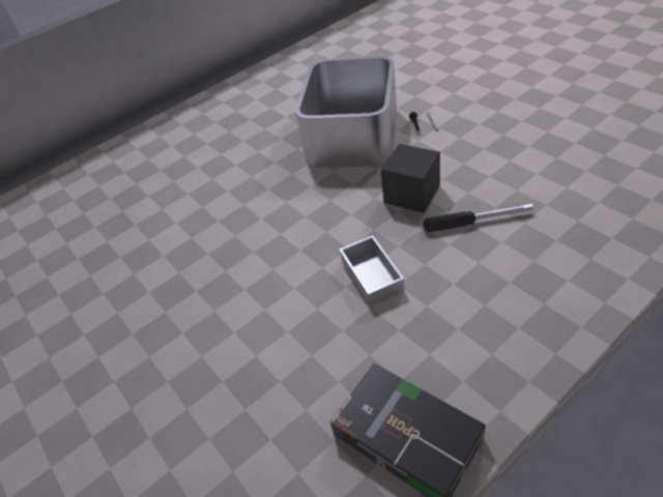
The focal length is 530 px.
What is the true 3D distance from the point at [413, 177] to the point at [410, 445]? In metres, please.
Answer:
0.278
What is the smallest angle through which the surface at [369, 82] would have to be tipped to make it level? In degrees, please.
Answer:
90
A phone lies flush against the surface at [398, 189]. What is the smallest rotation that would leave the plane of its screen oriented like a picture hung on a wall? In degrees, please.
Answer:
0
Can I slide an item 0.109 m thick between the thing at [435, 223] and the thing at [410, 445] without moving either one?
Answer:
yep
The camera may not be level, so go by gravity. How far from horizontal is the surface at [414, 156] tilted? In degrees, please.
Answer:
0
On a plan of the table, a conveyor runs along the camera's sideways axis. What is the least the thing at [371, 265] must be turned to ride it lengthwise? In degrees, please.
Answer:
67
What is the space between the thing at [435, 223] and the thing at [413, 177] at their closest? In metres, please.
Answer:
0.018
